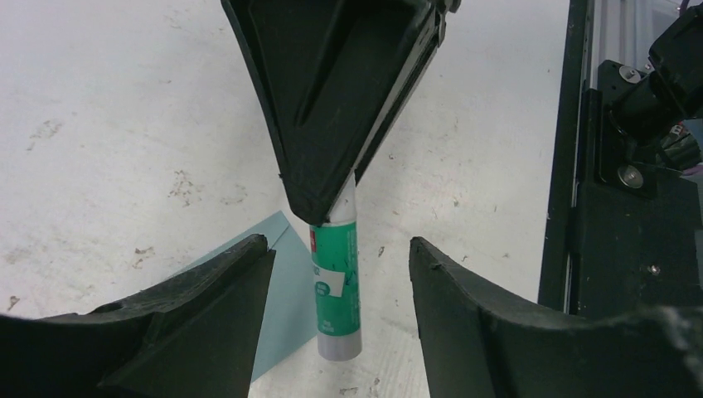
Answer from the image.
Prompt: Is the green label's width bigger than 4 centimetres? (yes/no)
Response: no

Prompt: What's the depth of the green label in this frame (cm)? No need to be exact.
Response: 14

